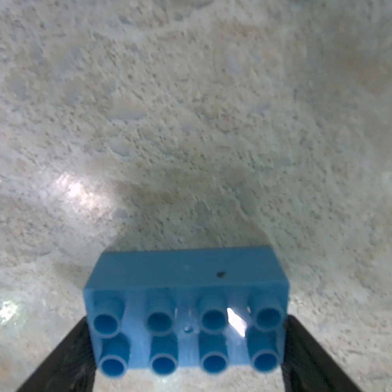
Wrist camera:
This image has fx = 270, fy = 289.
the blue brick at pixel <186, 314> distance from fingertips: 1.7 cm.
